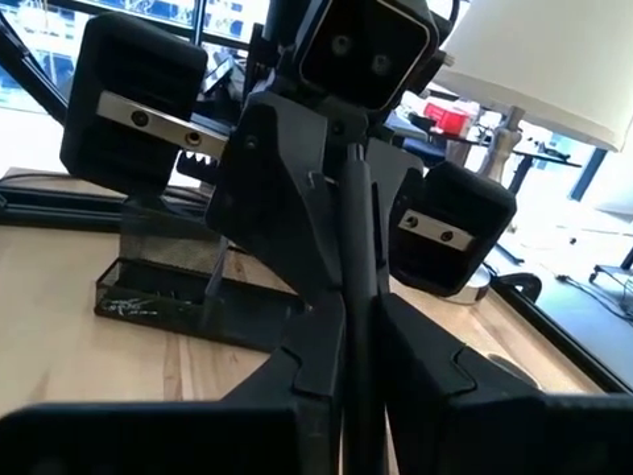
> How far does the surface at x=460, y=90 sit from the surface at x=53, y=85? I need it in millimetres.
Somewhere around 451 mm.
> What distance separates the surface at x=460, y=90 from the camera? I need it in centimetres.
Roughly 48.8 cm from the viewpoint.
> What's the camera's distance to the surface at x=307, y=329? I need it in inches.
About 3.3 in from the camera.
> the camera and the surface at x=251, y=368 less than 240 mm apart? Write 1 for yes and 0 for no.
0
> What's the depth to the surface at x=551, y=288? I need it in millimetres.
Around 2915 mm.
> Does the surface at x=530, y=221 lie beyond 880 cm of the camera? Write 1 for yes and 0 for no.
0
